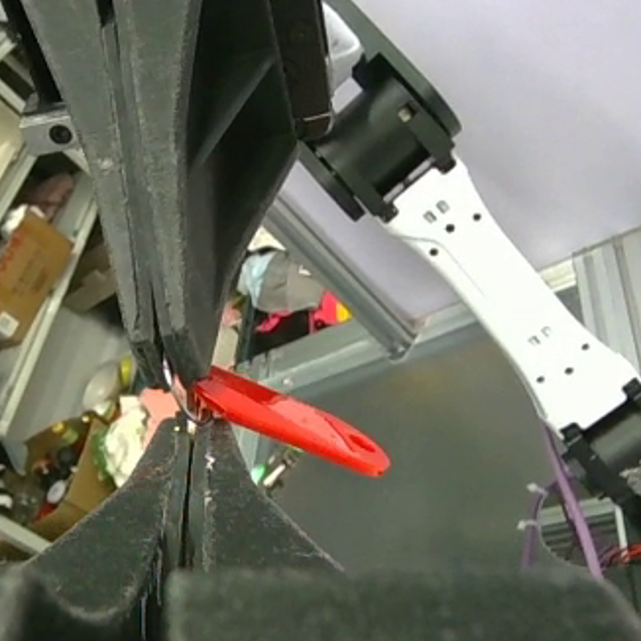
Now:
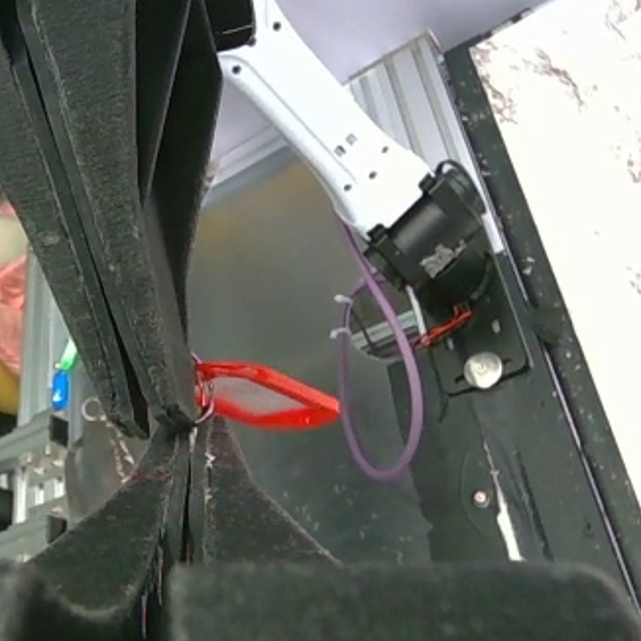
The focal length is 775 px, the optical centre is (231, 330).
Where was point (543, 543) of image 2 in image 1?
out of view
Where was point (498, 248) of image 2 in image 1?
out of view
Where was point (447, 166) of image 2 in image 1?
out of view
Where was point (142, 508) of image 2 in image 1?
on the gripper
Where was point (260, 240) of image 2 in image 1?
[456, 408]
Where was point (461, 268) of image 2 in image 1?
out of view
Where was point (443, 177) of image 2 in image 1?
out of view
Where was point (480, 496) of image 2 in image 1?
out of view
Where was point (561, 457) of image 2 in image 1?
out of view
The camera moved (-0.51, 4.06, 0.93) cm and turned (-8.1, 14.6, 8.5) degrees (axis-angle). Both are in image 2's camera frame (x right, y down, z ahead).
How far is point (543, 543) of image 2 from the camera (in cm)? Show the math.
Same point in image 1: out of view, so can't triangulate
Depth ≈ 53.4 cm
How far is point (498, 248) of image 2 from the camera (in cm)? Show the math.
Same point in image 1: out of view, so can't triangulate
Depth ≈ 64.6 cm
